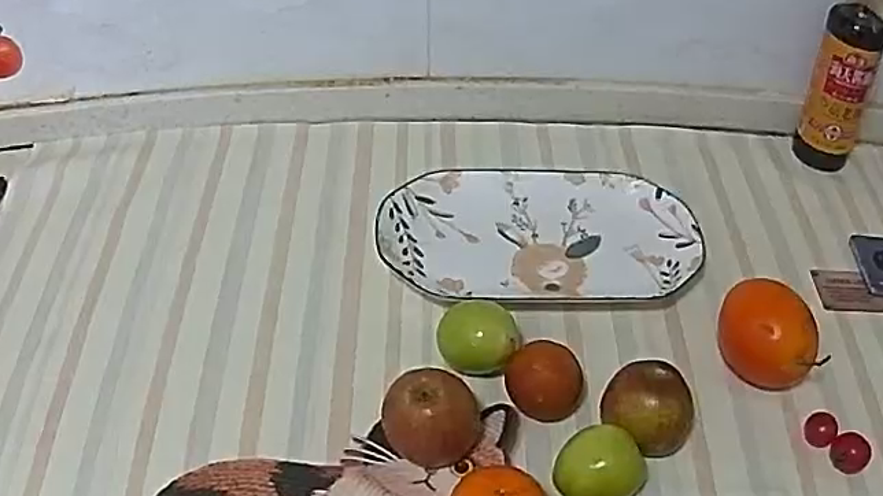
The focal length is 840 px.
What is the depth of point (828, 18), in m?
0.703
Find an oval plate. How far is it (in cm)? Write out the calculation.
Location: (468, 232)
Endpoints: (376, 236), (701, 236)
Size in pixels = 701 - 376 = 325 px
Physical size ≈ 28.0 cm
Depth = focal length * physical size / size in pixels = 840 * 28.0 / 325 = 72.4 cm
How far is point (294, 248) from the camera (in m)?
0.720
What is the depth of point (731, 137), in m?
0.803
